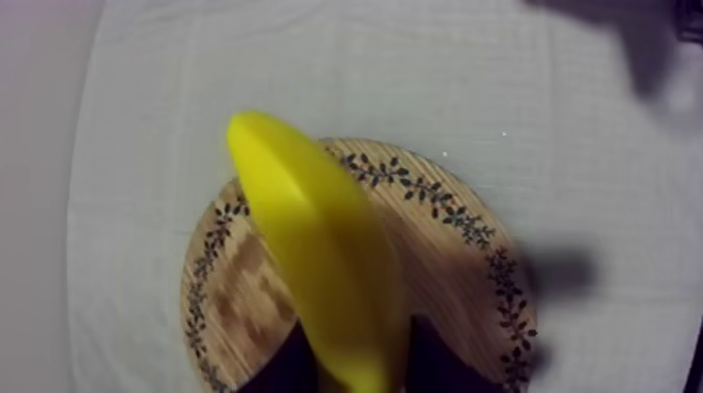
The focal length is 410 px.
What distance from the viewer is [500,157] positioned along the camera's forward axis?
288mm

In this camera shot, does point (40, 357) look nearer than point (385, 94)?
No

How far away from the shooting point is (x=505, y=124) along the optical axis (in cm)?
28.6

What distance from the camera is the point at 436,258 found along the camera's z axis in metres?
0.294

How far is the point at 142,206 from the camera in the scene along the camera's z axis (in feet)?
1.369

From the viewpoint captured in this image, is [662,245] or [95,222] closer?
[662,245]

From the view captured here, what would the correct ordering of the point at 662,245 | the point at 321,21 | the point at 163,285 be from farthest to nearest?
the point at 163,285 > the point at 321,21 > the point at 662,245

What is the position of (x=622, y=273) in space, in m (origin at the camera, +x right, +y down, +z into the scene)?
(0.208, 0.056, 0.255)

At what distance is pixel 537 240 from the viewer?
0.918 feet

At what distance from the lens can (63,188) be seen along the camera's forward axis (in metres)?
0.460

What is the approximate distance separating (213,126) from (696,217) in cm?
43.9

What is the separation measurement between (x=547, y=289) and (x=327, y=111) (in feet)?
0.749

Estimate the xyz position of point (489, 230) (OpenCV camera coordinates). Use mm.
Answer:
(99, 22, 278)

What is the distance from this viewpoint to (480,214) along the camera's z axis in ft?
0.921

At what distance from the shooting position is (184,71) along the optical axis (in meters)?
0.391

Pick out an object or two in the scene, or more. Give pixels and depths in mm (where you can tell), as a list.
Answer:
- banana [313,261]
- board [467,261]: 286 mm

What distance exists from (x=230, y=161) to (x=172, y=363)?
0.829 ft

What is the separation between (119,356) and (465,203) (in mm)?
476
